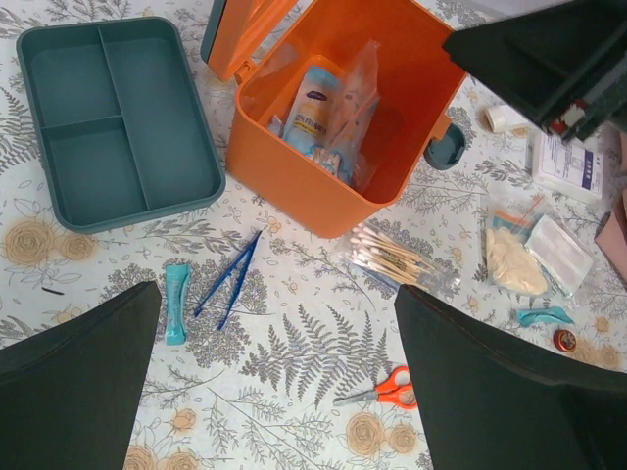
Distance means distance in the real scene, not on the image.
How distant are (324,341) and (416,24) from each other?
0.331 metres

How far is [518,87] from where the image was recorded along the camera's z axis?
0.815ft

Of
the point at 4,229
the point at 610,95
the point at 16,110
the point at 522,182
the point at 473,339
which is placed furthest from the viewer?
the point at 522,182

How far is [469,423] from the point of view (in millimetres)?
94

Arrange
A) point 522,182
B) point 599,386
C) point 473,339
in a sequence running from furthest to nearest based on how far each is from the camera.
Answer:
point 522,182, point 473,339, point 599,386

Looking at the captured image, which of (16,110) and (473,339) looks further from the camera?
(16,110)

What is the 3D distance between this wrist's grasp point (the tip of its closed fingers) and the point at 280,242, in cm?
29.1

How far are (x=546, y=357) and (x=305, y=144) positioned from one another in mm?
376

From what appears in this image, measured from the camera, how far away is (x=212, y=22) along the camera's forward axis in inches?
10.22

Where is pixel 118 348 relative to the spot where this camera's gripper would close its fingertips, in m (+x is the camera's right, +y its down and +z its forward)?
(-0.040, 0.010, -0.040)

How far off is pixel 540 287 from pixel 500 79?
0.344m

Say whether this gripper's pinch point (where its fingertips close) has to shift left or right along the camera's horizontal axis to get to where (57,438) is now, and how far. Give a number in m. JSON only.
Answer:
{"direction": "left", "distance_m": 0.038}

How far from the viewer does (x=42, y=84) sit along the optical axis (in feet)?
1.328

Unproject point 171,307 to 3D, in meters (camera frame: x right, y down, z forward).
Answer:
(-0.132, 0.068, 0.383)

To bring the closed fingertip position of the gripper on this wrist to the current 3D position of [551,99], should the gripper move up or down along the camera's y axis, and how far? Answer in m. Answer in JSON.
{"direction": "up", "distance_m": 0.094}

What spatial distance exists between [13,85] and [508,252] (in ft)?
1.864

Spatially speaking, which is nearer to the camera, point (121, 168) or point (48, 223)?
point (48, 223)

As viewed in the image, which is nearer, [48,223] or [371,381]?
[48,223]

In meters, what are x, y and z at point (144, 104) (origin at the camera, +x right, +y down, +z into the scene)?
(-0.178, -0.138, 0.432)

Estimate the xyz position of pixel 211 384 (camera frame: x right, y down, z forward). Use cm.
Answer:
(-9.5, 13.8, 38.0)

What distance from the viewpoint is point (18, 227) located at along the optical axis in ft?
1.196

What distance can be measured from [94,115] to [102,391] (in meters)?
0.391

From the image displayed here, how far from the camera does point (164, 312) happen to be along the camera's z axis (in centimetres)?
38.3

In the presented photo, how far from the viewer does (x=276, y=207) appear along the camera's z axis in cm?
44.3

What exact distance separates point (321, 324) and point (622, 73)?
1.006ft

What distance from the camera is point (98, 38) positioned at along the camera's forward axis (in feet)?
1.399

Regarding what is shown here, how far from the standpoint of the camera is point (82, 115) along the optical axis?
40.8cm
